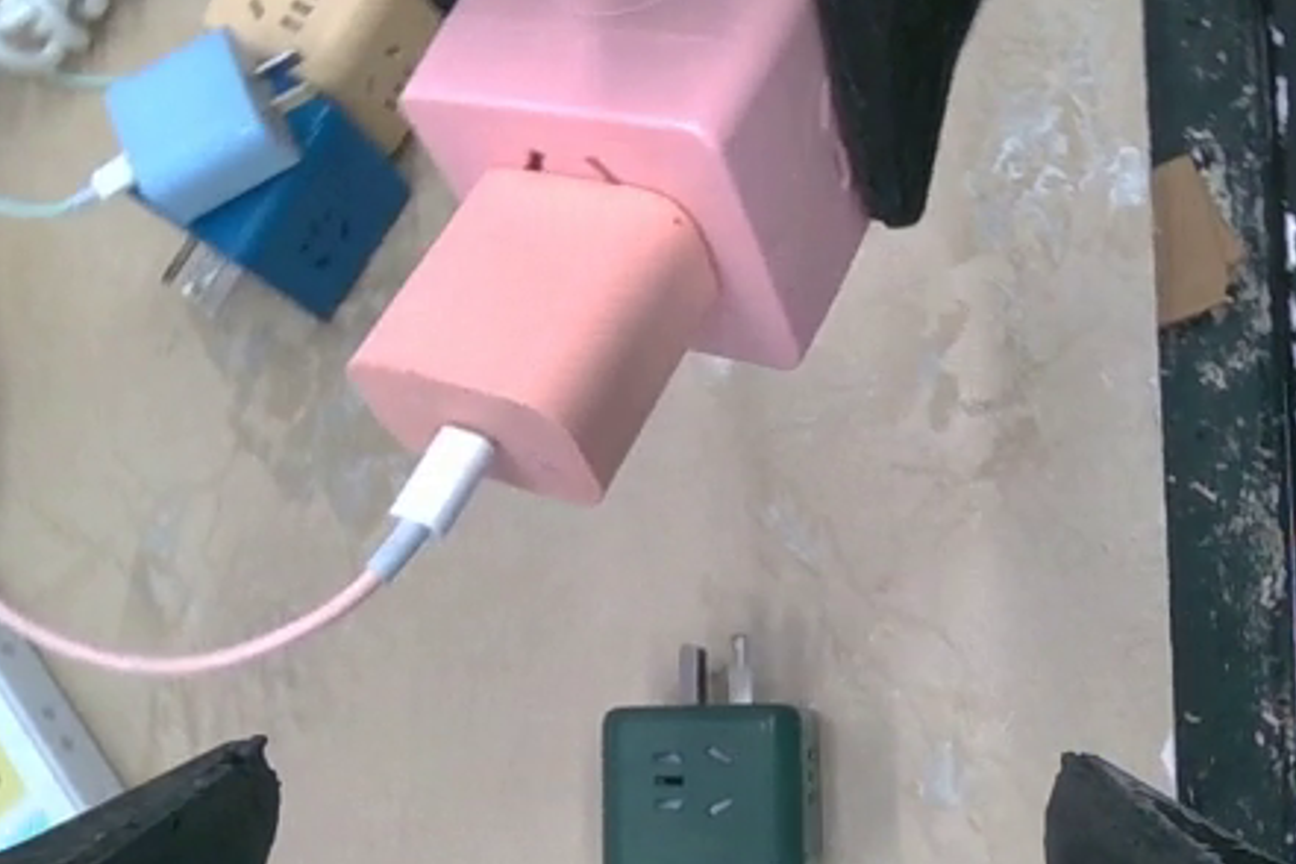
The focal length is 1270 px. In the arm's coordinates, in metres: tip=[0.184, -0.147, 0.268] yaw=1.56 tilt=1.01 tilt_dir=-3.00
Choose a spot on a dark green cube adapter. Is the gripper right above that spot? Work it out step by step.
Dark green cube adapter: at (706, 762)
Spot straight below the gripper: (891, 777)
Error right in the picture: about -0.044 m
Error up in the picture: about 0.004 m
Picture right, in the arm's axes = (cos(yaw), sin(yaw)) = (cos(1.56), sin(1.56)) = (0.011, 1.000)
Picture up, in the arm's axes = (-sin(yaw), cos(yaw)) = (-1.000, 0.011)
Move = error right * picture right + error up * picture up = -0.044 * (0.011, 1.000) + 0.004 * (-1.000, 0.011) = (-0.004, -0.044) m
Target = tip + move = (0.184, -0.147) + (-0.004, -0.044) = (0.180, -0.191) m
Length of the move = sqrt((-0.004)^2 + (-0.044)^2) = 0.044 m
Lined up (within 0.02 m)? 0.044 >= 0.02, so no
